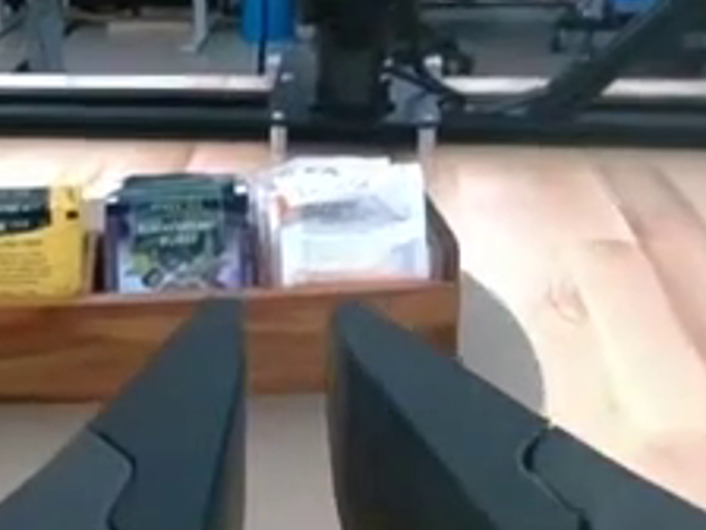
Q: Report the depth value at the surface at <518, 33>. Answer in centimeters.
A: Maybe 391.9 centimeters.
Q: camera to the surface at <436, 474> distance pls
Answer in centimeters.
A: Close to 7.3 centimeters.
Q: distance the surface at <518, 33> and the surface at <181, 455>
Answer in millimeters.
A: Just about 3998 millimeters.
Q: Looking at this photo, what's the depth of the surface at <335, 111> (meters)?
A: About 0.748 meters.
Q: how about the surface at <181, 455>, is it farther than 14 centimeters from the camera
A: No
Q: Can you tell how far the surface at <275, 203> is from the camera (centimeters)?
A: The surface at <275, 203> sits about 45.9 centimeters away.
